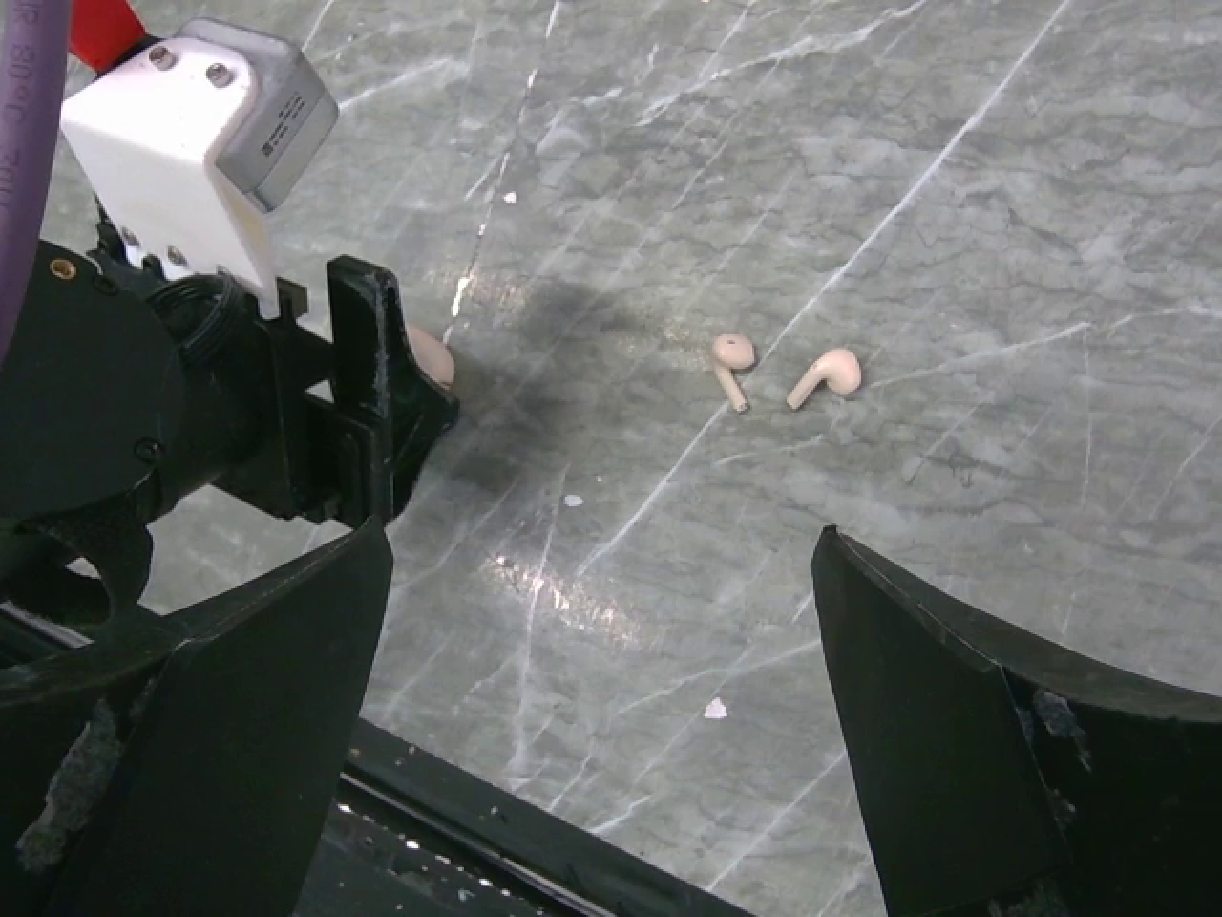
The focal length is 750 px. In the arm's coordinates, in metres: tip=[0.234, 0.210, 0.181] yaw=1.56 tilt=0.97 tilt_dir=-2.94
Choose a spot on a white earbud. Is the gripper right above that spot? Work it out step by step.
White earbud: pixel (837, 367)
Spot straight below the gripper: (736, 523)
Error right in the picture ≈ 0.041 m
Error up in the picture ≈ 0.061 m
Picture right, in the arm's axes = (cos(yaw), sin(yaw)) = (cos(1.56), sin(1.56)) = (0.011, 1.000)
Picture up, in the arm's axes = (-sin(yaw), cos(yaw)) = (-1.000, 0.011)
Move = error right · picture right + error up · picture up = 0.041 · (0.011, 1.000) + 0.061 · (-1.000, 0.011) = (-0.061, 0.042) m
Goal = tip + move = (0.234, 0.210) + (-0.061, 0.042) = (0.173, 0.252) m
Length of the move = √((-0.061)² + 0.042²) = 0.074 m
Lined up (within 0.02 m)? 0.074 ≥ 0.02, so no
